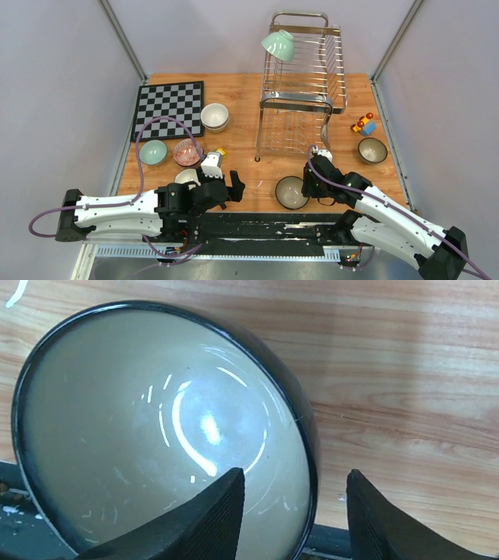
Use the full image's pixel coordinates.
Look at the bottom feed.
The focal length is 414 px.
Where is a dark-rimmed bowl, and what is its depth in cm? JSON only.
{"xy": [157, 440], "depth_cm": 18.9}
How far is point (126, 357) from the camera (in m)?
0.166
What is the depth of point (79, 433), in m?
0.173
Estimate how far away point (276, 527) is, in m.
0.163
